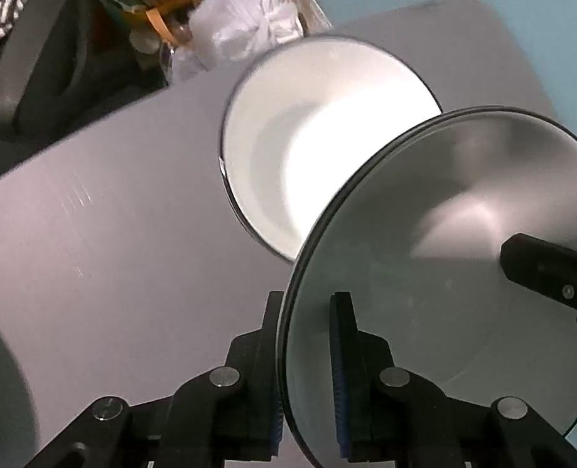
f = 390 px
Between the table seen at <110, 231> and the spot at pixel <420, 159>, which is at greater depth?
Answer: Looks like the table seen at <110, 231>.
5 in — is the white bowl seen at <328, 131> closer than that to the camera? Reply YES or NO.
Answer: NO
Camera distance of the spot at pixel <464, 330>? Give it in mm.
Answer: It's roughly 133 mm from the lens.
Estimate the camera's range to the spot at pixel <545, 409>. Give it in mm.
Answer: 108 mm from the camera.
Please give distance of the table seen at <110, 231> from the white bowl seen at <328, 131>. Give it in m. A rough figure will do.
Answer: They're about 0.15 m apart.
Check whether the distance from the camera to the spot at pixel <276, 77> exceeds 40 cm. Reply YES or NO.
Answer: NO
